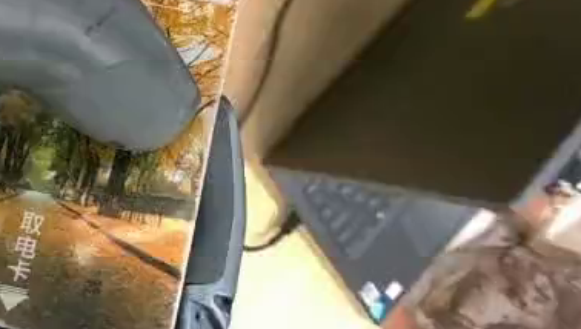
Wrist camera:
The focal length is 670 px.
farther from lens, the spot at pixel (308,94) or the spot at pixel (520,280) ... spot at pixel (520,280)
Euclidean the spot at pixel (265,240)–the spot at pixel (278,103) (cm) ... 12
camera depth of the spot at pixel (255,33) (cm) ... 50
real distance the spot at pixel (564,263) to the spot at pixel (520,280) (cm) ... 7
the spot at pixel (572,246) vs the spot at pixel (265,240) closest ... spot at pixel (265,240)
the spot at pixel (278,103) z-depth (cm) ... 53
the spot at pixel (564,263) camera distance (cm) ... 103
